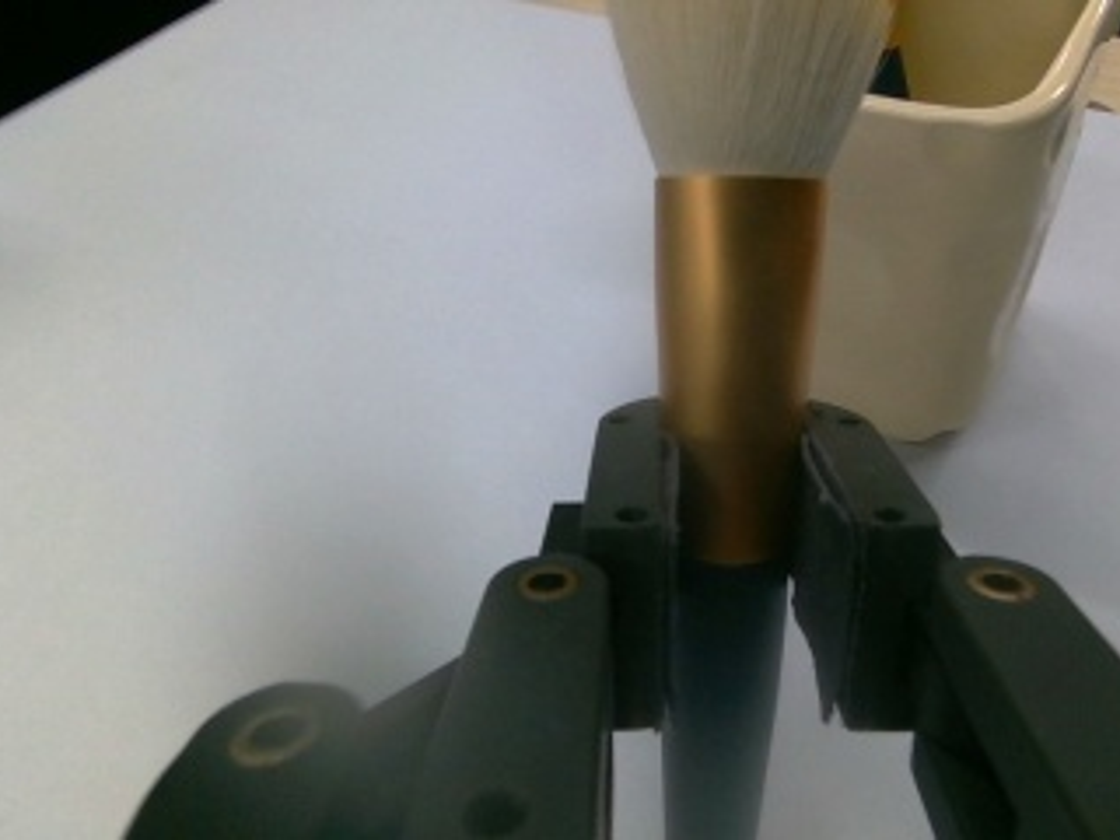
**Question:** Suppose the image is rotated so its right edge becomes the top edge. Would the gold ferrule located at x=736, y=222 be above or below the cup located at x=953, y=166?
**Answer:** Below

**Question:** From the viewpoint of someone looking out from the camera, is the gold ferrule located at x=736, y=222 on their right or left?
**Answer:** Right

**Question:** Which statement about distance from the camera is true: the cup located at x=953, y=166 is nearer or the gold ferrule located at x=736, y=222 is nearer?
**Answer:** The gold ferrule is nearer

